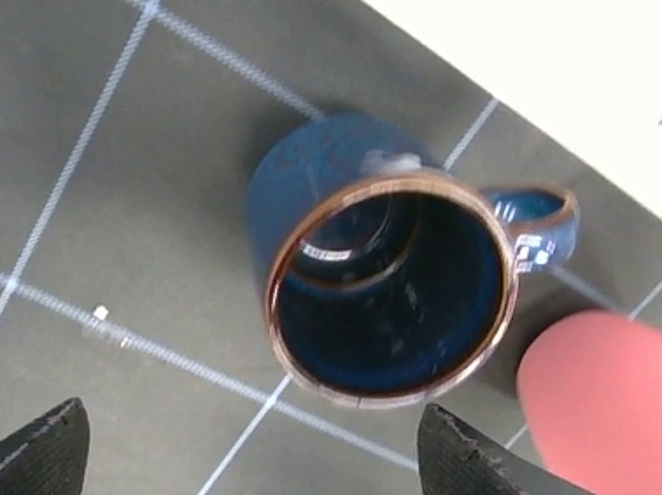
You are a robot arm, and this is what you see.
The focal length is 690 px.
**How much does the wrist need to advance for the fingertips to be even with the pink cup at (x=636, y=429) in centimetres?**
It's 3.1 centimeters.

**How far is the dark blue mug at (x=384, y=280) laterally from where the fingertips are in centimetres?**
4.2 centimeters to the right to line up with the dark blue mug at (x=384, y=280).

**Do I correct left or right to get aligned with the pink cup at (x=636, y=429)?**
Hmm, right.

**how far do I still have to push forward to be even with the dark blue mug at (x=384, y=280)
Answer in centimetres.**
Around 7.9 centimeters to go.

